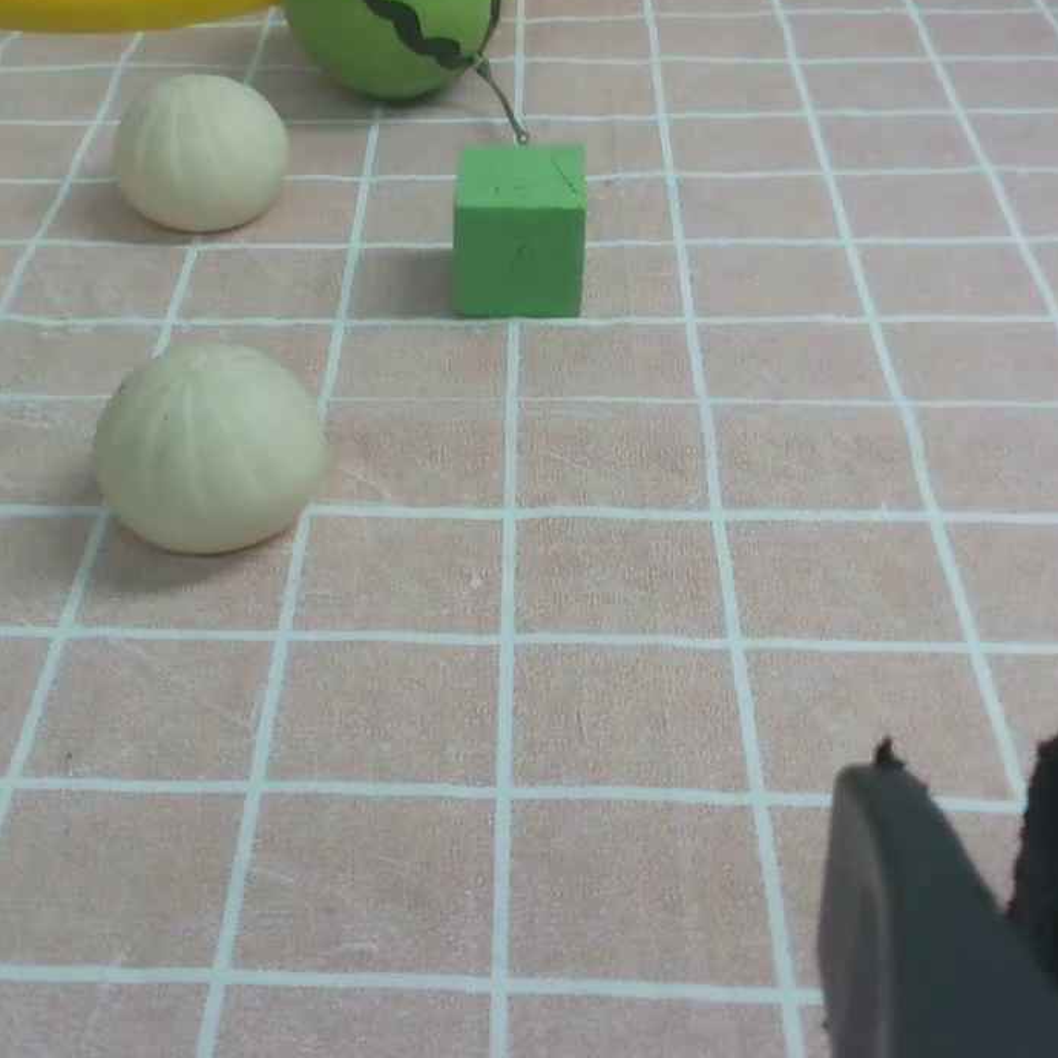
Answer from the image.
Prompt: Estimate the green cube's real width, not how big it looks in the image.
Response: About 3.6cm.

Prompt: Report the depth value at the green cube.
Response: About 38.6cm.

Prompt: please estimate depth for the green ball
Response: About 45.0cm.

